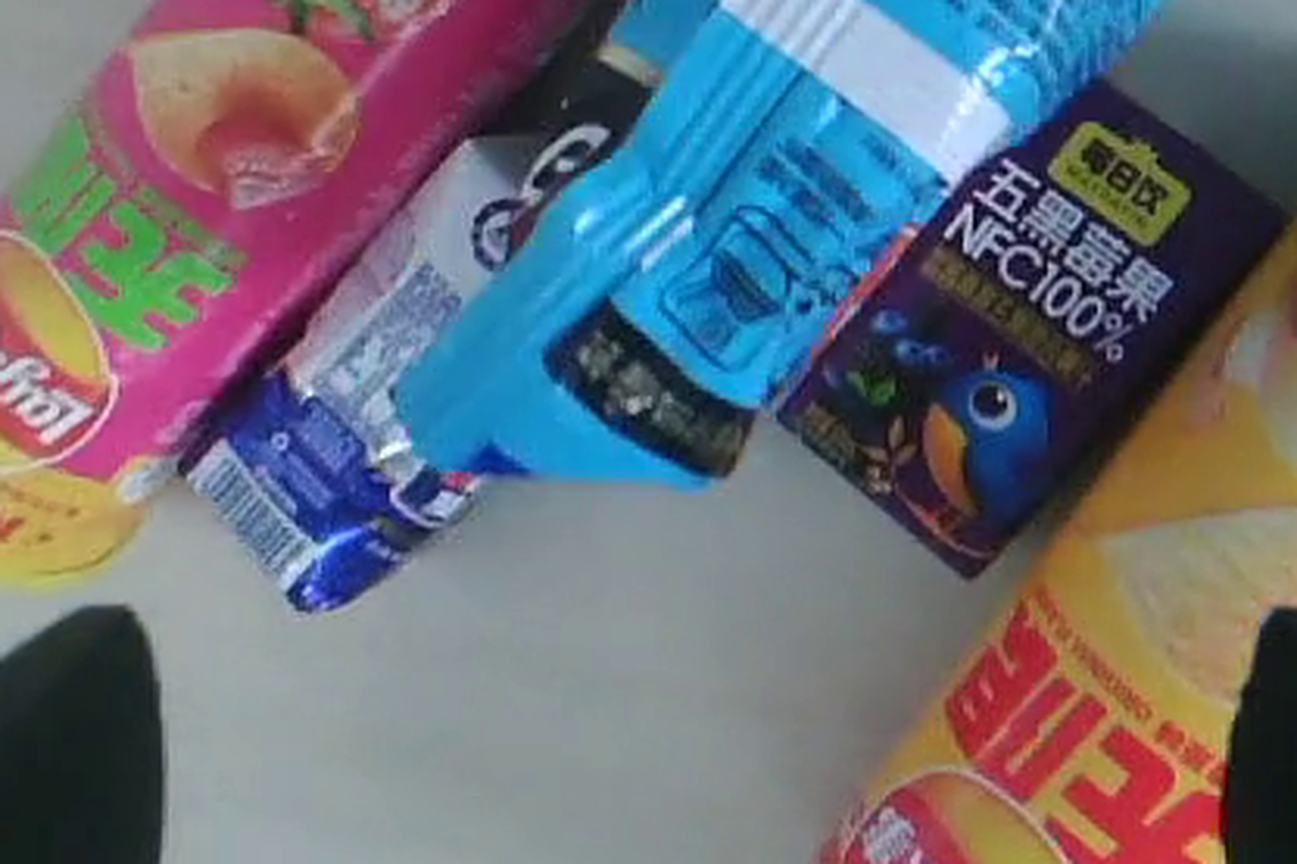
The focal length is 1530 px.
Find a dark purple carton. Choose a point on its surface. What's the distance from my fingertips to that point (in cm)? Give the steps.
Where the fingertips would meet: pixel (698, 712), depth ≈ 12.0 cm
Dark purple carton: pixel (1067, 276), depth ≈ 27.9 cm
Ahead = object depth - fingertip depth = 27.9 - 12.0 = 15.9 cm
Right of the fingertips ≈ 6.6 cm
Down from the fingertips ≈ -3.7 cm
Distance = √(ahead² + right² + down²) = √(15.9² + 6.6² + (-3.7)²) = 17.6 cm
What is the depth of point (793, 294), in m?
0.186
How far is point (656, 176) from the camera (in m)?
0.183
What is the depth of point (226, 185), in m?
0.300
